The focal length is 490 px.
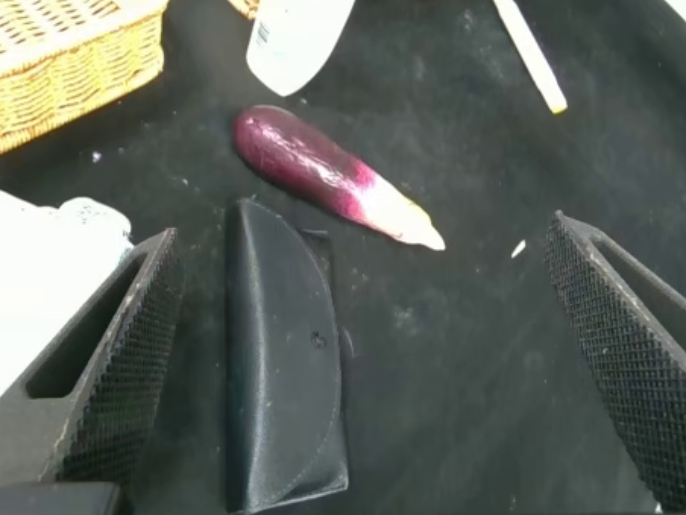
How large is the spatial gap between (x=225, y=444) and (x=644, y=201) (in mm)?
441

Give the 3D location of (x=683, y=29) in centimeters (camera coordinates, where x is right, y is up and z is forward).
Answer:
(43.1, 28.8, 63.0)

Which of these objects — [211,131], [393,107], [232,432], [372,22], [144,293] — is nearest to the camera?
[144,293]

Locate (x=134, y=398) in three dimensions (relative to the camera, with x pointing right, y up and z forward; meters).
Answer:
(-0.038, -0.026, 0.089)

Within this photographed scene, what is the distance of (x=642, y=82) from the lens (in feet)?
1.818

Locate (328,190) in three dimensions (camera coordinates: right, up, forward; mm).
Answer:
(-10, 45, 330)

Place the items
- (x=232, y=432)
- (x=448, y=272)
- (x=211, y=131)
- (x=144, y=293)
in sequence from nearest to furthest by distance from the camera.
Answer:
1. (x=144, y=293)
2. (x=232, y=432)
3. (x=211, y=131)
4. (x=448, y=272)

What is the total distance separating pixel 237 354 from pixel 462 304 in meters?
0.173

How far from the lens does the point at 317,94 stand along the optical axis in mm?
388

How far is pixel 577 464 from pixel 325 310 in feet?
0.703

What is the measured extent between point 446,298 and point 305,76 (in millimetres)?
194

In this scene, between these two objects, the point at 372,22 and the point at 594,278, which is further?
the point at 372,22

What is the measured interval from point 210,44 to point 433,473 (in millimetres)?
342

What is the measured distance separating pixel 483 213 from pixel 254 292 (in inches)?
8.51

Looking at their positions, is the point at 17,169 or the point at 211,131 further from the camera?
the point at 211,131

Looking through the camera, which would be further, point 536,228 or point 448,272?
point 536,228

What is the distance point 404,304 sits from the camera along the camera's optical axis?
34.5cm

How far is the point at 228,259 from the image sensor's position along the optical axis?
11.74 inches

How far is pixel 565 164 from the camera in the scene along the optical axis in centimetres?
46.0

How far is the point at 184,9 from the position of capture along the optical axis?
0.373 meters

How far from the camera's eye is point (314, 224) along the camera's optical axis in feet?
1.130

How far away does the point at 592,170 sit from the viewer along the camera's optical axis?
47.0 centimetres

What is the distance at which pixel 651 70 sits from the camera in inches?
22.42
